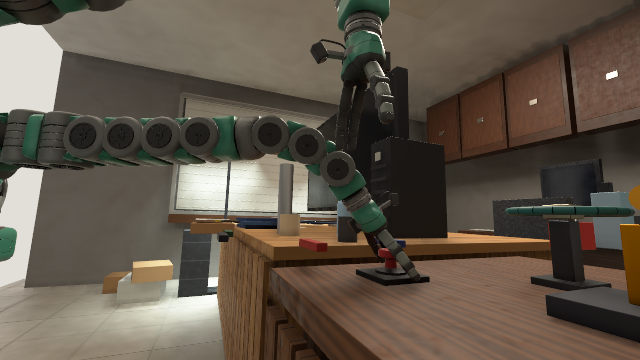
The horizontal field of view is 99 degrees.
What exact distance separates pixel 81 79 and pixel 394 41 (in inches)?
161.23

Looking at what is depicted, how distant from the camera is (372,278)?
1.803 feet

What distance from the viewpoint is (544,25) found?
2.927 metres

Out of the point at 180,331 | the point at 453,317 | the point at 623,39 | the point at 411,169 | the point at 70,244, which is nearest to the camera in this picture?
the point at 453,317

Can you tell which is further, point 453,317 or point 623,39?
point 623,39

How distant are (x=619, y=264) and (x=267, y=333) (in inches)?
120.80

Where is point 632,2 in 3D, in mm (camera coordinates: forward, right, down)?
(2595, 2970, -1687)

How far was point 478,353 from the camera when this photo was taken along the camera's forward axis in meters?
0.261

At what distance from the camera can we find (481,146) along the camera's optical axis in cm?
386.7

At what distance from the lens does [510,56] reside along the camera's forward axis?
3490 mm

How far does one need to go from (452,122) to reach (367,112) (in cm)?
320.9

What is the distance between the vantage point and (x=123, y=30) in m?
3.176

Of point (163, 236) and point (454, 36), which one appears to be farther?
point (163, 236)

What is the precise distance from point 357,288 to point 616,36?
3.854 meters

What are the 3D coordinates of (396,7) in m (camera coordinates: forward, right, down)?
(2.709, 0.759, -1.711)

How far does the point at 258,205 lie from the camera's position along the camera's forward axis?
4.218 meters

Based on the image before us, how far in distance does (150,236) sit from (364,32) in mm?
4213

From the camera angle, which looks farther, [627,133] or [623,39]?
[627,133]

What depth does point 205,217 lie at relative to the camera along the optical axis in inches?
153.43

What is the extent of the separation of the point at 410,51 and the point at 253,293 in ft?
11.432

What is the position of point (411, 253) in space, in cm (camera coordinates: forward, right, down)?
(95.2, 31.9, 25.6)

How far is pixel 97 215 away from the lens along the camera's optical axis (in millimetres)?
3537

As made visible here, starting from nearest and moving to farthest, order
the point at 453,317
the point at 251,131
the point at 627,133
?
1. the point at 453,317
2. the point at 251,131
3. the point at 627,133
